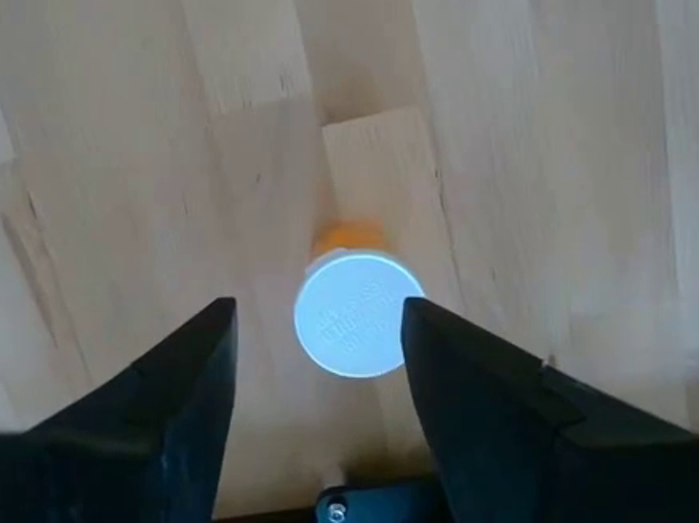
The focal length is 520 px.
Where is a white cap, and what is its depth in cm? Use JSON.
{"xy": [357, 285], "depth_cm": 17.7}
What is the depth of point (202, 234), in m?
0.25
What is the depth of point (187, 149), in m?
0.24
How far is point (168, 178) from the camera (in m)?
0.24
